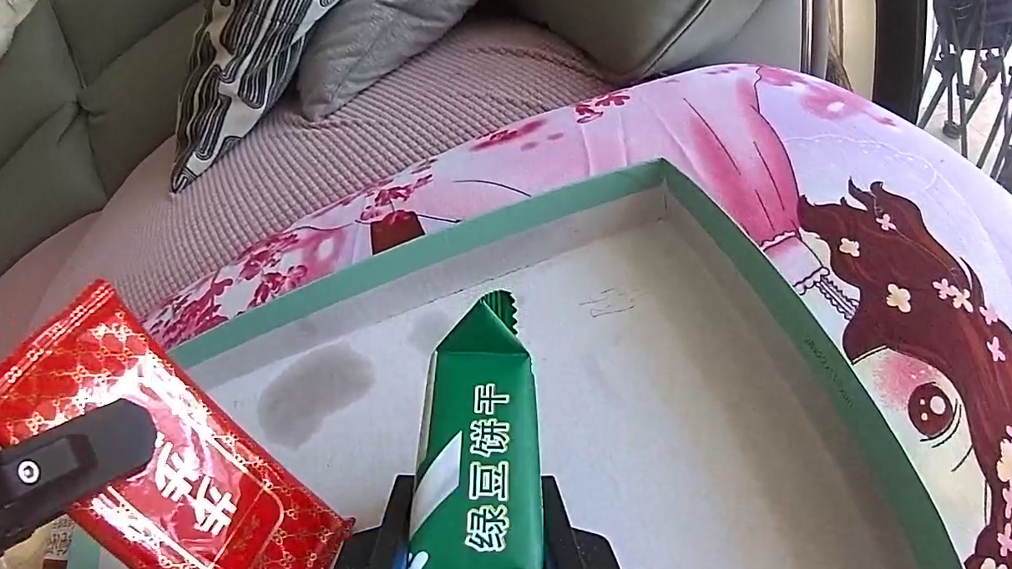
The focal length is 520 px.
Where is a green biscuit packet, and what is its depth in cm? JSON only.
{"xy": [475, 532], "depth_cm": 9.3}
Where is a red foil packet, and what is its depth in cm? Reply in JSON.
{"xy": [215, 525], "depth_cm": 12.7}
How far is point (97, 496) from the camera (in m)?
0.100
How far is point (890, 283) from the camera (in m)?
0.148
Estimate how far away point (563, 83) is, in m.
0.352
